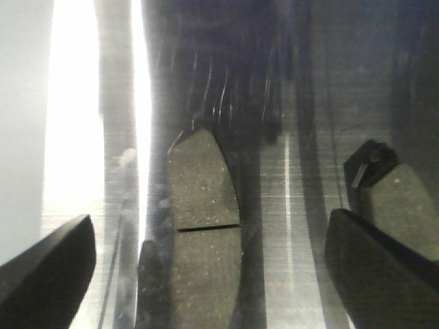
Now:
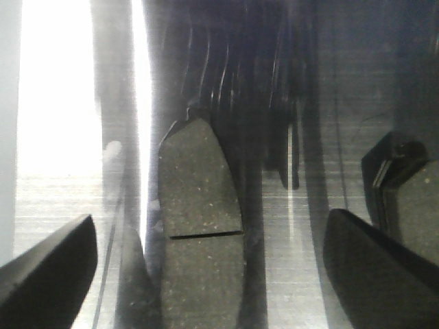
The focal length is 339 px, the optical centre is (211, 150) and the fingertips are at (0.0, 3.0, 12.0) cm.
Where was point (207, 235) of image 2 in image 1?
[210, 228]
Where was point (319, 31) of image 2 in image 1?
[304, 56]
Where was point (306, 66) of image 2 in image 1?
[294, 85]
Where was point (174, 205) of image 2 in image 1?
[182, 202]
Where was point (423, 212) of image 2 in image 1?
[394, 207]
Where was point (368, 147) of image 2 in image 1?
[348, 153]
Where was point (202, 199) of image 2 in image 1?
[205, 197]
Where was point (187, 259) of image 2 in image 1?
[193, 248]
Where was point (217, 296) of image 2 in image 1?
[218, 280]
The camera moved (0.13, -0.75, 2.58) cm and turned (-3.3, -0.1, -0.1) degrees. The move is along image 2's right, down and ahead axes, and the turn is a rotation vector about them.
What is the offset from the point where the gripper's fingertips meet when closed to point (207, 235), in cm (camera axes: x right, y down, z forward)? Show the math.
Match in image 1: (210, 228)
Lens distortion: small
Corrected for the turn = (210, 228) rotated by (3.3, 0.1, 0.1) degrees = (210, 208)
Shift in y = 208 - 235 = -27 px
Pixels from centre = 208 - 150 = 58 px
Depth = (focal length × move down - pixels from centre × move ahead) / shift = (339 × (-0.75) - 58 × 2.58) / (-27) = (-254.25 - 149.64) / (-27) = -403.89 / (-27) = 15.0 cm
Right of the camera = (x - centre x) × depth / focal length = (207 - 211) × 15.0 / 339 = -0.2 cm
Down from the camera = (y - centre y) × depth / focal length = (235 - 150) × 15.0 / 339 = 3.8 cm
From the fingertips = (right, down, depth) - fingertips = (-0.2, 3.8, 15.0) - (0.0, 3.0, 12.0) = (-0.2, 0.8, 3.0) cm
If I closed now, would that point be between the fingertips? no
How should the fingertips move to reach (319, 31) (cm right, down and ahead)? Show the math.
Match in image 1: (304, 56)
Lens distortion: small
Corrected for the turn = (304, 56) rotated by (3.3, 0.1, 0.1) degrees = (306, 35)
Shift in x = 306 - 319 = -13 px
Pixels from centre = 306 - 211 = 95 px
Depth = (focal length × move right - pixels from centre × move ahead) / shift = (339 × 0.13 - 95 × 2.58) / (-13) = (44.07 - 245.1) / (-13) = -201.03 / (-13) = 15.5 cm
Right of the camera = (x - centre x) × depth / focal length = (319 - 211) × 15.5 / 339 = 4.9 cm
Down from the camera = (y - centre y) × depth / focal length = (31 - 150) × 15.5 / 339 = -5.4 cm
From the fingertips = (right, down, depth) - fingertips = (4.9, -5.4, 15.5) - (0.0, 3.0, 12.0) = (4.9, -8.4, 3.5) cm
If I closed now, would that point be between the fingertips? no
